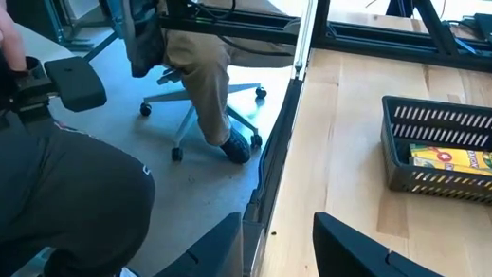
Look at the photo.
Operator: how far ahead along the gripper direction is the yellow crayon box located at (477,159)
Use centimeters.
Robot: About 22.3 centimeters, forward only.
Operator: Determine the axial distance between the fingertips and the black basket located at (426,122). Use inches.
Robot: 10.4 inches from the fingertips.
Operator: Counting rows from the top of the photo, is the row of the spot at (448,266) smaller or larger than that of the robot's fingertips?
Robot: The row number is larger for the spot at (448,266).
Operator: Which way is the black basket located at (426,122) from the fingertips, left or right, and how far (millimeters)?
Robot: Roughly 191 millimeters to the right.
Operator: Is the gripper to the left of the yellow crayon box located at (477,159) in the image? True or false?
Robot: True.
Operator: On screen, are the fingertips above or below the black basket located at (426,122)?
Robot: The fingertips appear below the black basket located at (426,122) in the 2D image.
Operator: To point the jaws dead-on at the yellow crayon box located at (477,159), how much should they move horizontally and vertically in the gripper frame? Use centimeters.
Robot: Shift 23.4 centimeters to the right and 5.2 centimeters down.
